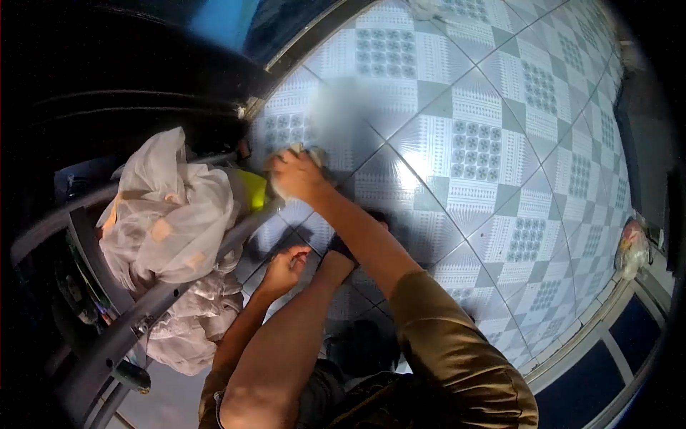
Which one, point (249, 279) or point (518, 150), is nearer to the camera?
point (518, 150)

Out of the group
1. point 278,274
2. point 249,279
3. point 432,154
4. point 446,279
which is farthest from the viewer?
point 249,279

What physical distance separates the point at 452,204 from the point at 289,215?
39.7 centimetres

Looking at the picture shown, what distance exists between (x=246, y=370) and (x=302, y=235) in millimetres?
381

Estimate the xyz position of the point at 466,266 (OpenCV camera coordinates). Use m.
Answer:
(0.324, 0.124, 0.524)

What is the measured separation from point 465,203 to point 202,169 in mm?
516

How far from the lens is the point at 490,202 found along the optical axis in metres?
0.461

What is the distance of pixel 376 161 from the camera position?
471mm

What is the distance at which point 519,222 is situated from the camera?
1.519 feet

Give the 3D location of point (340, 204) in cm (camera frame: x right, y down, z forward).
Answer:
(-1.0, -2.8, 37.3)

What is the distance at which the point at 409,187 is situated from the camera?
477mm

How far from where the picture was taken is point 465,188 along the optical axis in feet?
1.507

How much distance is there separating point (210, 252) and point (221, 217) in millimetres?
44

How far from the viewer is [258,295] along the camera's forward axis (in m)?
0.357

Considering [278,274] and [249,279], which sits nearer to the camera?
[278,274]

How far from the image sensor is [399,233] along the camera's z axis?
1.699 ft

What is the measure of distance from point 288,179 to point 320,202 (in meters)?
0.092

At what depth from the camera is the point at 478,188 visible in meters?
0.454

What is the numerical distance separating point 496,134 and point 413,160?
225 millimetres

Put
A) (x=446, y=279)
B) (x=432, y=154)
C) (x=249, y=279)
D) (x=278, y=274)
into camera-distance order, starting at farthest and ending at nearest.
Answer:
(x=249, y=279)
(x=446, y=279)
(x=432, y=154)
(x=278, y=274)

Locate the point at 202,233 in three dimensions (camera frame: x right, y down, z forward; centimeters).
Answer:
(-14.8, 1.3, 19.0)

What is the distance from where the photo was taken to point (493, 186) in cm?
44.7
